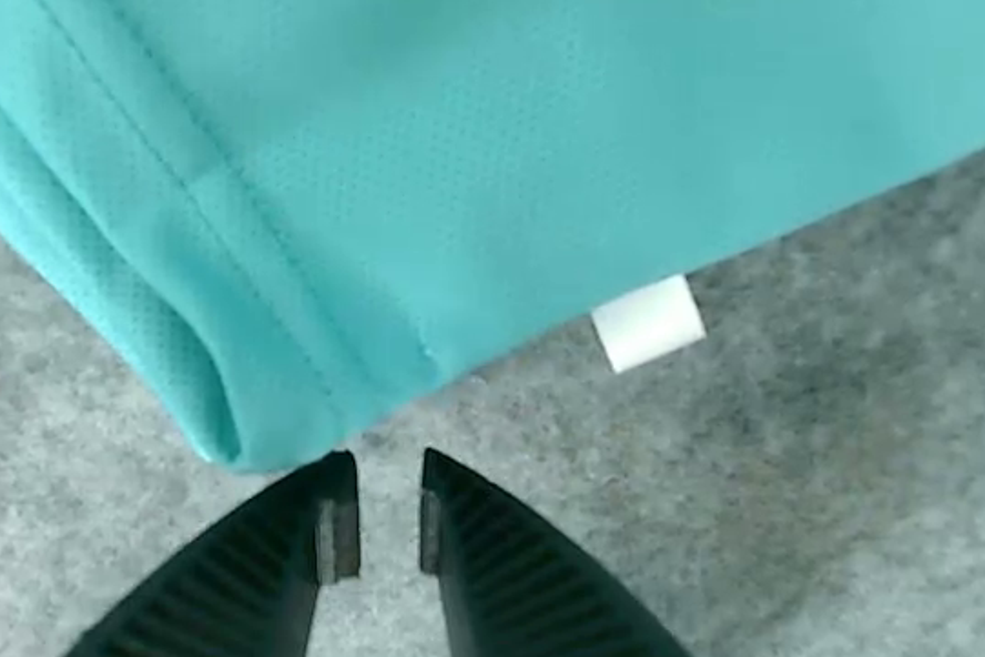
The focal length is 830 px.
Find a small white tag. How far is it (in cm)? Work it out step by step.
Pixel: (647, 326)
Endpoints: (601, 342), (695, 304)
Span in the image = sqrt((695 - 601)^2 + (342 - 304)^2) = 101 px
Real span ≈ 1.5 cm
Distance from the camera = focal length * real span / span in the image = 830 * 1.5 / 101 = 12.3 cm
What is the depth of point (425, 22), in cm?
10.3
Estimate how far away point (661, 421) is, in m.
0.140
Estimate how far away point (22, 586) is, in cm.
14.2
